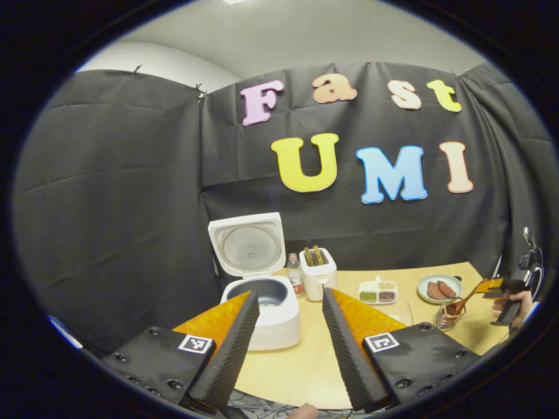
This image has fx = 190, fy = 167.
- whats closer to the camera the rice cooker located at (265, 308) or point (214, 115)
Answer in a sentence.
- The rice cooker located at (265, 308) sits closer.
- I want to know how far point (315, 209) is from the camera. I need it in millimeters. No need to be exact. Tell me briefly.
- 992 mm, roughly.
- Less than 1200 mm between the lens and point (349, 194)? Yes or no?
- yes
